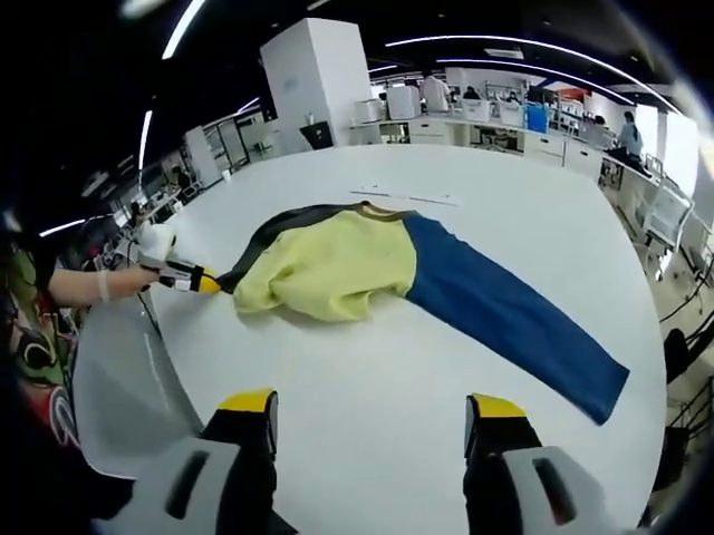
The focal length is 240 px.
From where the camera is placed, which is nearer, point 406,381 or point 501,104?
point 406,381

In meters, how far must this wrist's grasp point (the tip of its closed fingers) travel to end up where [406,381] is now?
0.098

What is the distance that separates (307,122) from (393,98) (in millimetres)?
1169

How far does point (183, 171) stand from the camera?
3.762 m

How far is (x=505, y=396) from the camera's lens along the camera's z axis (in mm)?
178

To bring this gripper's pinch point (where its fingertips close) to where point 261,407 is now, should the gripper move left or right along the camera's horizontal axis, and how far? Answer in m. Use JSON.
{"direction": "left", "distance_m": 0.057}

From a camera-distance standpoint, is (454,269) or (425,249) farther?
(425,249)

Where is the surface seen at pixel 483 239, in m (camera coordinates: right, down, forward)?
(0.190, -0.078, 0.352)

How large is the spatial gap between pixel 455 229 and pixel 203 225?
33.64 inches

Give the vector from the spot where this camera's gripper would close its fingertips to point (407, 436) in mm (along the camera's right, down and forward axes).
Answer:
(23, 76, 47)

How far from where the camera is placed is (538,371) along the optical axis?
0.183 metres

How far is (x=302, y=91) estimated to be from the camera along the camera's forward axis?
216.0 centimetres

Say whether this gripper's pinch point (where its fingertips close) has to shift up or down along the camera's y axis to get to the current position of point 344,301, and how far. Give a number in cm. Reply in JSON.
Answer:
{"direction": "up", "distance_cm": 3.8}

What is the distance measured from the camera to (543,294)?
24.9cm

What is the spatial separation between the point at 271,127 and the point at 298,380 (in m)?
3.873

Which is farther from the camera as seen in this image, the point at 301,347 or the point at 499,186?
the point at 499,186

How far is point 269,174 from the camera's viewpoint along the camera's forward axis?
3.447 feet

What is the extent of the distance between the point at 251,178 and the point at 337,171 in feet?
2.193

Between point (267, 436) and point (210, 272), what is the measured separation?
414 mm

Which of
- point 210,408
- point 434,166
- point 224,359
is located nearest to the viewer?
point 210,408

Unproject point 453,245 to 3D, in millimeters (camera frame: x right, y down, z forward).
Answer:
(130, -62, 341)

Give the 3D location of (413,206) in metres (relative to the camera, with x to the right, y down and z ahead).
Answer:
(0.094, -0.166, 0.467)

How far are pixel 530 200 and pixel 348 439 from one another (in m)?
0.580

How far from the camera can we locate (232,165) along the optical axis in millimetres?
4615

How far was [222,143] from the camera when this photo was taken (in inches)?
166.81

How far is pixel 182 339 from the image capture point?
30.5cm

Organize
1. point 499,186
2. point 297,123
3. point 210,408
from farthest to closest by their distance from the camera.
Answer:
point 297,123, point 499,186, point 210,408
